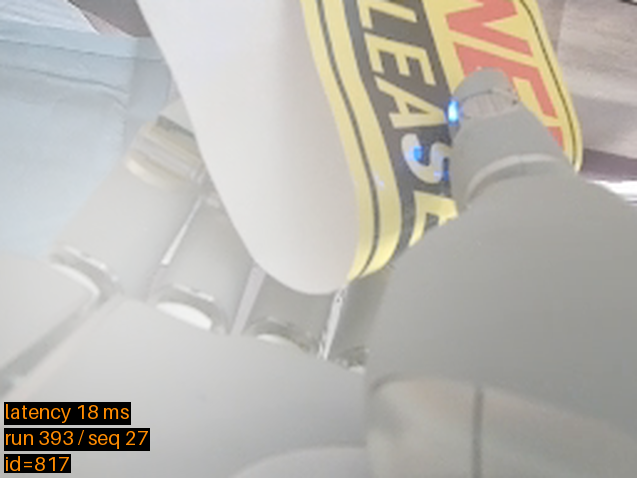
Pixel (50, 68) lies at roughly 0.598 m from the camera.
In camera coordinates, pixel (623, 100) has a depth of 0.627 m.
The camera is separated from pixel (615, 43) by 0.620 m.
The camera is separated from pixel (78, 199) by 0.640 m.
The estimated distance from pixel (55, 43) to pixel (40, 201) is 0.162 m.
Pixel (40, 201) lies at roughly 0.635 m from the camera.
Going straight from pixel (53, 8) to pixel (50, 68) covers 0.058 m.
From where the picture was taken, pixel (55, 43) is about 0.588 m away.
